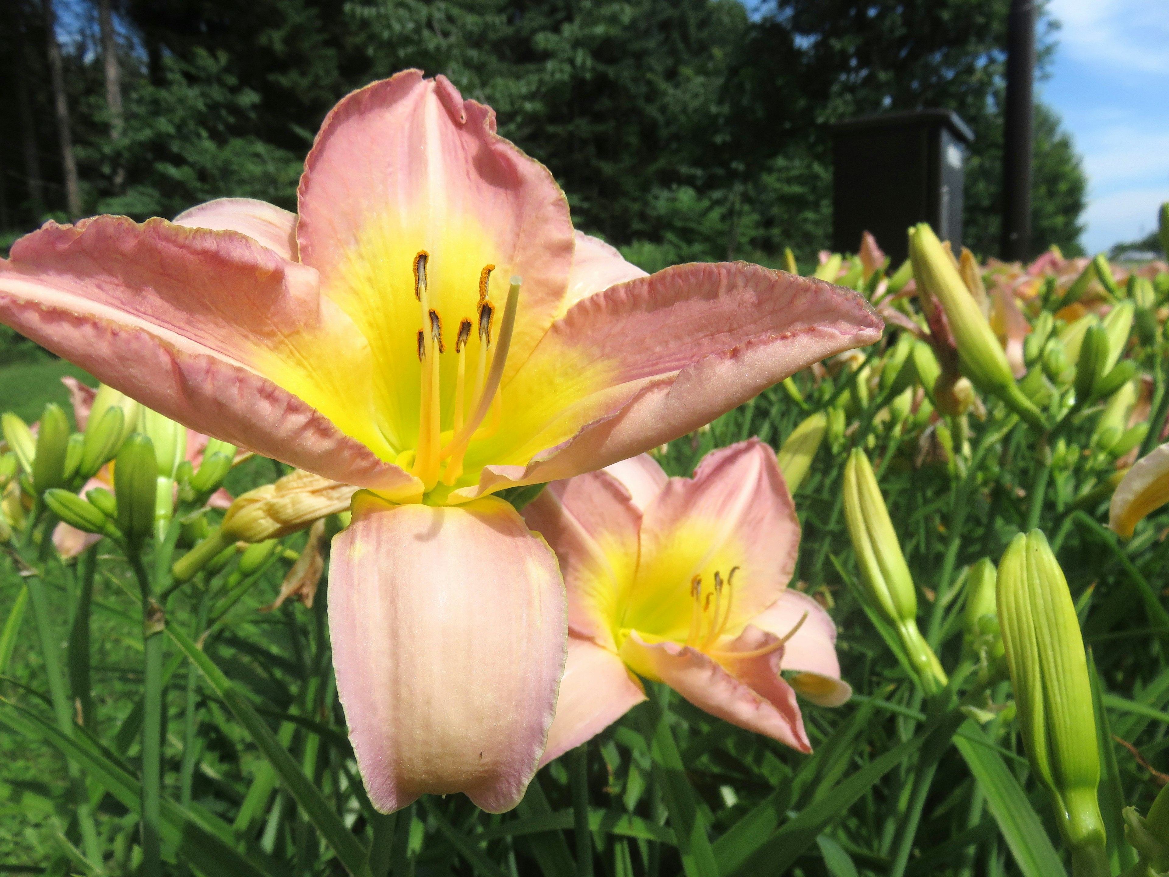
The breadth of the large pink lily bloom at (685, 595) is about 10.1 cm.
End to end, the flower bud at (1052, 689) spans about 6.7 cm.
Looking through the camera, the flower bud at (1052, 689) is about 17.9 cm away.
